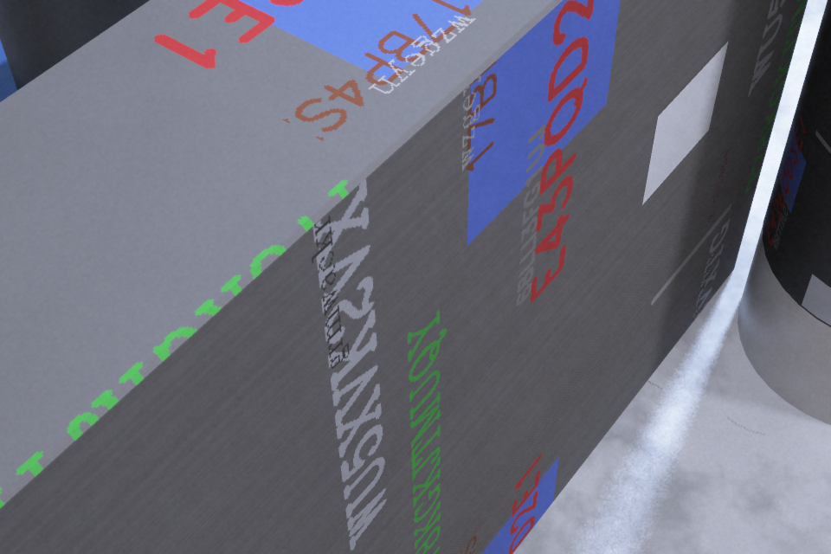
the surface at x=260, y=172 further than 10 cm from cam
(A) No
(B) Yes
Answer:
B
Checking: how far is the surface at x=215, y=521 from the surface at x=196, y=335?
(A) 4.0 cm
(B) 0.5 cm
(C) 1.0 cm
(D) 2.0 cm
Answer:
A
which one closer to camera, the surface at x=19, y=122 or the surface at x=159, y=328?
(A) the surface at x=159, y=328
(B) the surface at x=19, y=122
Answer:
A
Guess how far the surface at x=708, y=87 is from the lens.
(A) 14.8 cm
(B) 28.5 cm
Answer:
B
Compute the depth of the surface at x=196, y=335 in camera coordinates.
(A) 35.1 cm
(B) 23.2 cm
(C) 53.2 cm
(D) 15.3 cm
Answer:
D
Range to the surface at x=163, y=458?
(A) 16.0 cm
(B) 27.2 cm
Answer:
A
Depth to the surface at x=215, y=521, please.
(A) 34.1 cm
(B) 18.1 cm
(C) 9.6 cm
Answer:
B
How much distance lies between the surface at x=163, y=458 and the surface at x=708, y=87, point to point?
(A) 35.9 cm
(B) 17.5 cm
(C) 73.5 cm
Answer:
B
